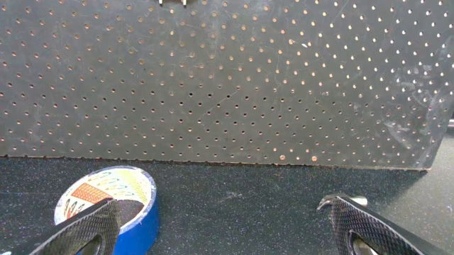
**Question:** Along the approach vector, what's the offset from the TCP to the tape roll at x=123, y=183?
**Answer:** 5.2 inches

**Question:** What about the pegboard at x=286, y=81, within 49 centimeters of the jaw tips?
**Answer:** yes

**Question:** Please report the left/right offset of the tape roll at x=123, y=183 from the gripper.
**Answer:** left 4.8 inches

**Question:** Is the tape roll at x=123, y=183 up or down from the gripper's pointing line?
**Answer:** down

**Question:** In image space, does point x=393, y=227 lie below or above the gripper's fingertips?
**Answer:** below

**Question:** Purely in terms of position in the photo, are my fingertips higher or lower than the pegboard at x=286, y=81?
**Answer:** lower

